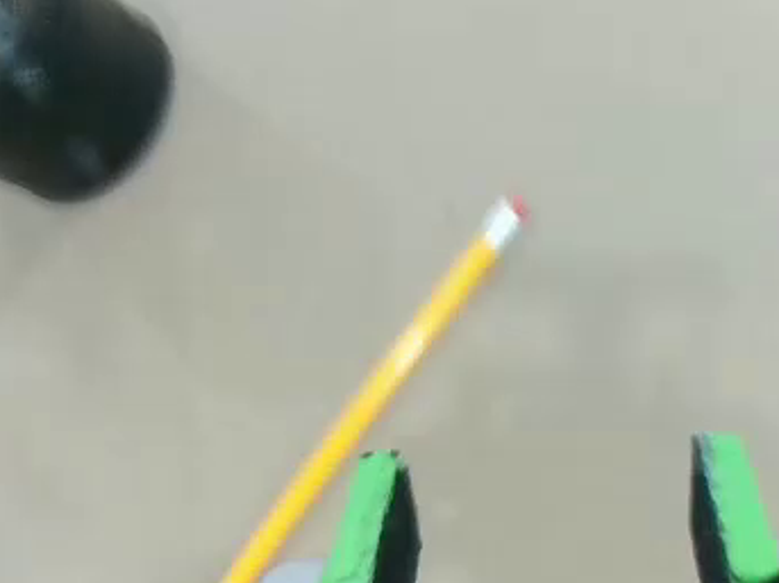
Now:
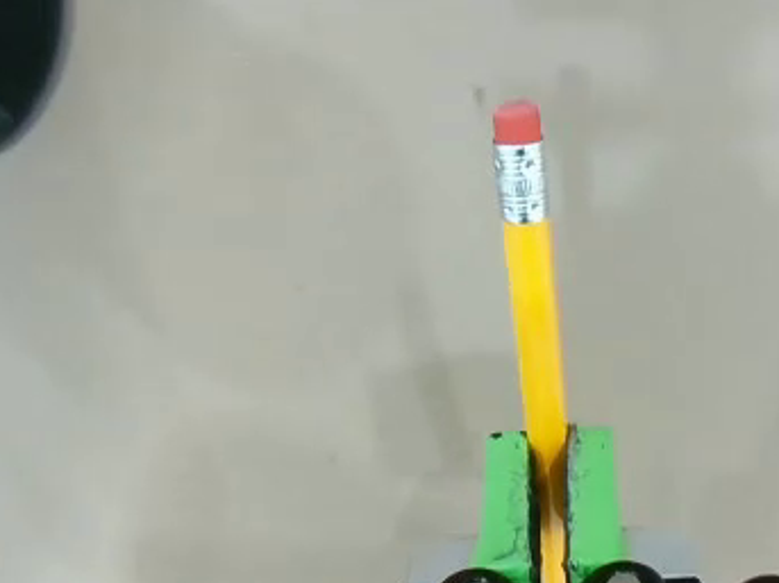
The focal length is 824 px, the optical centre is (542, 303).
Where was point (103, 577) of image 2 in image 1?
[86, 558]
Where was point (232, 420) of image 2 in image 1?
[233, 425]
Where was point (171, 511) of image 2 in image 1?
[164, 499]
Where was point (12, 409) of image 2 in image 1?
[43, 404]
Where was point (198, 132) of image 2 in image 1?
[250, 210]
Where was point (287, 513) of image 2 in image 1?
[261, 504]
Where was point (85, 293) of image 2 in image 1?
[134, 316]
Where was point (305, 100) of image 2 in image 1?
[331, 199]
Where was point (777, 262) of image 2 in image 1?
[636, 334]
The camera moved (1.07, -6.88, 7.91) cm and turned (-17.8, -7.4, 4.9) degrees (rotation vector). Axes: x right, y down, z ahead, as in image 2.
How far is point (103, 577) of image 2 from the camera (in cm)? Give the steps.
Match in image 1: (86, 558)
Lens distortion: too large to triangulate
Depth ~ 22.9 cm
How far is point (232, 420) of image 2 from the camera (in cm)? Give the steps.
Match in image 1: (233, 425)
Lens distortion: too large to triangulate
Depth ~ 20.8 cm
